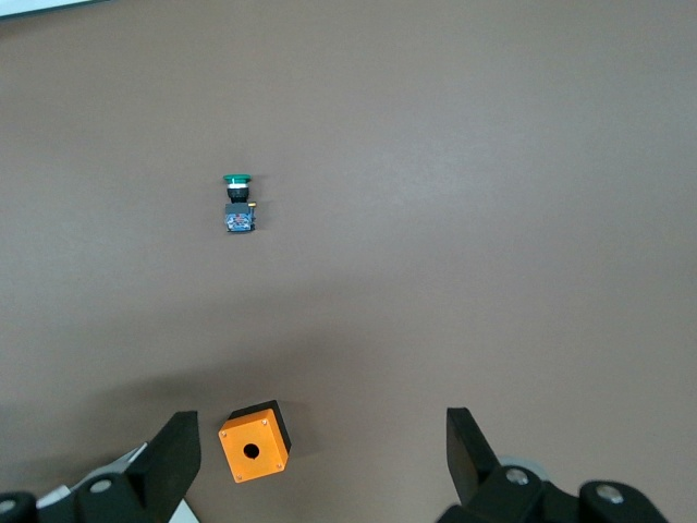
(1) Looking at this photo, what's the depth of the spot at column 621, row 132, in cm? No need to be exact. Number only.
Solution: 58
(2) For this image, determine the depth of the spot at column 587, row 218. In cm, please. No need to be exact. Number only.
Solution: 59
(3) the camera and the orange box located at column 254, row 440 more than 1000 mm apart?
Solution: Nope
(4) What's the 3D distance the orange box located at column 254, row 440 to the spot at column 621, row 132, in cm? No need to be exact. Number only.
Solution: 66
